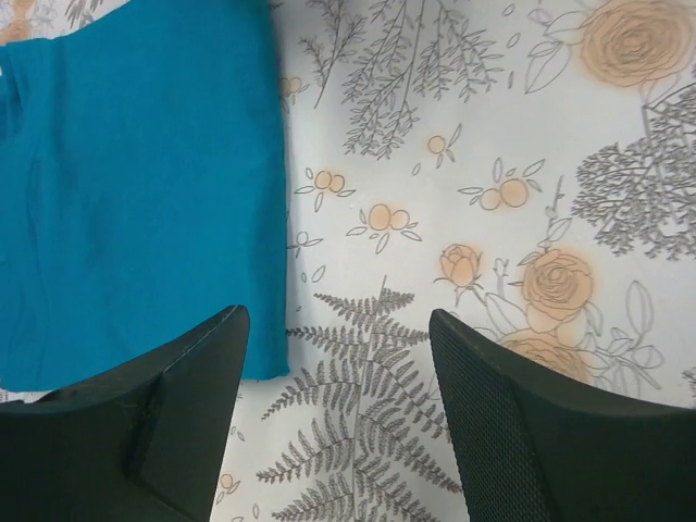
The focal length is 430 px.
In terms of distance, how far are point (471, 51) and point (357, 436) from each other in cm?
18.8

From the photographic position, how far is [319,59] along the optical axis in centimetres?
22.7

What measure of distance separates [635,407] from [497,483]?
1.17 inches

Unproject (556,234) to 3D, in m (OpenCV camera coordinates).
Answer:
(0.091, -0.013, 0.177)

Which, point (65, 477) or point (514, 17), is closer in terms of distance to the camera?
point (65, 477)

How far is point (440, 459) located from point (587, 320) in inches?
3.32

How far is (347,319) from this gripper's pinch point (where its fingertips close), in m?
0.057

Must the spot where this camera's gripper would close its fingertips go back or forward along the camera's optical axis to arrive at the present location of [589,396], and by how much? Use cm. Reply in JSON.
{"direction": "back", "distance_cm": 7.7}

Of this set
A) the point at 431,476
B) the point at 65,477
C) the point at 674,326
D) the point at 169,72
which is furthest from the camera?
the point at 169,72

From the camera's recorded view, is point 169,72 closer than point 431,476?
No

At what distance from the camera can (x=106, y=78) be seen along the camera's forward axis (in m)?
0.275

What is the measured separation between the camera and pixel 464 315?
0.187 m

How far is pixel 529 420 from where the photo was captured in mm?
69

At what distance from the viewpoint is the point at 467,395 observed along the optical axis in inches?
4.03

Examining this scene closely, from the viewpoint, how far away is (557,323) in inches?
6.83

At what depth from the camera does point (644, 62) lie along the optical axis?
173mm

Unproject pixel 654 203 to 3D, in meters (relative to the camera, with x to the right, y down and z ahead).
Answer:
(0.124, -0.024, 0.166)

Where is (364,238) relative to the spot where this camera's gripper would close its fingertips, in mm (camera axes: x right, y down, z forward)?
(14, -31, 58)

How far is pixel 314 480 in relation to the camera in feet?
0.663

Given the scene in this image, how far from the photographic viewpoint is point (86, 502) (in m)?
0.061

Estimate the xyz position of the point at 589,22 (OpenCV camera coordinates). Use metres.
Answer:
(0.108, -0.105, 0.182)

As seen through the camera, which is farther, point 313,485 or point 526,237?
point 313,485

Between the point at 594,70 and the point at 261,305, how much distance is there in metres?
0.182

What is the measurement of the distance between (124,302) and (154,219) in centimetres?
5.2

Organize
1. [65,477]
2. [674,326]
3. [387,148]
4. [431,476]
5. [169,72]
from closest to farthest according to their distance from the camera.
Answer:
[65,477]
[674,326]
[431,476]
[387,148]
[169,72]

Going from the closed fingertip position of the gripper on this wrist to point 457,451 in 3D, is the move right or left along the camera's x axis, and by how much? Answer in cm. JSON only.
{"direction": "right", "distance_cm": 3.3}

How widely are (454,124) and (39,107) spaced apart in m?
0.273
